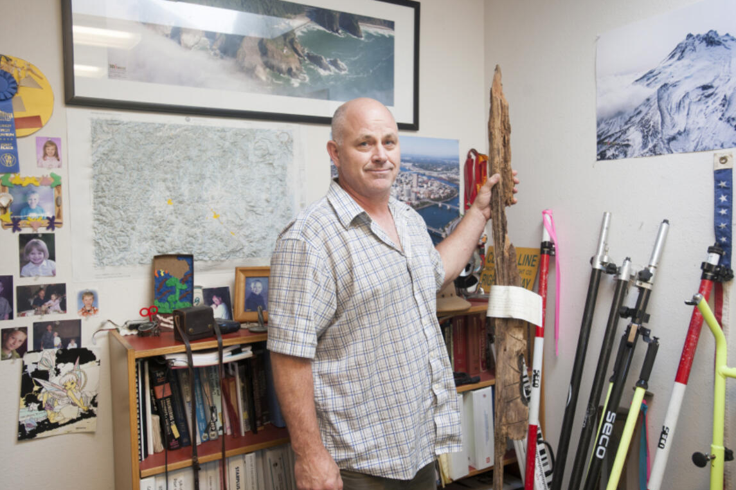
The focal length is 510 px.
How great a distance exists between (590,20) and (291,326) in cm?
157

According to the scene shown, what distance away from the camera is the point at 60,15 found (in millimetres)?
1570

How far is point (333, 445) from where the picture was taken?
1.28 m

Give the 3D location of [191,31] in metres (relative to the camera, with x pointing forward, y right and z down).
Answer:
(1.72, -0.59, -0.72)

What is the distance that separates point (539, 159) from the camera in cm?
210

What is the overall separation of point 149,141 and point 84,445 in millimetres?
987

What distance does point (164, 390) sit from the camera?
150cm

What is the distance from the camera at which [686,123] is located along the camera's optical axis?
1576 mm

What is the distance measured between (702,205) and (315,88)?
1.37 meters

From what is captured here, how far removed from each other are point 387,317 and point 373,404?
221mm

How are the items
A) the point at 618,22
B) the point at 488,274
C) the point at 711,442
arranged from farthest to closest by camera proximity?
the point at 488,274
the point at 618,22
the point at 711,442

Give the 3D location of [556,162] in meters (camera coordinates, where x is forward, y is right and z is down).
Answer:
(2.02, 0.75, -0.33)

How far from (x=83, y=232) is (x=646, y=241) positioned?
182 centimetres

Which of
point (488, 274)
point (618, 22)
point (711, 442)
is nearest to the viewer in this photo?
point (711, 442)

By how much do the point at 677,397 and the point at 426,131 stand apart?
136 cm

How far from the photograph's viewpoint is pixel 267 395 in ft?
5.42

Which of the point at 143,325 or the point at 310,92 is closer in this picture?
the point at 143,325

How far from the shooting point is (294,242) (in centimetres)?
124

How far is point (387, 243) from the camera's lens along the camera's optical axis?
1365 millimetres

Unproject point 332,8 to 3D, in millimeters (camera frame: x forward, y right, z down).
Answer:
(1974, -136, -912)

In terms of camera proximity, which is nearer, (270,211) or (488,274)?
(270,211)

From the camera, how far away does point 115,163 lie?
5.39 ft

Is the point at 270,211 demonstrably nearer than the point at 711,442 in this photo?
No
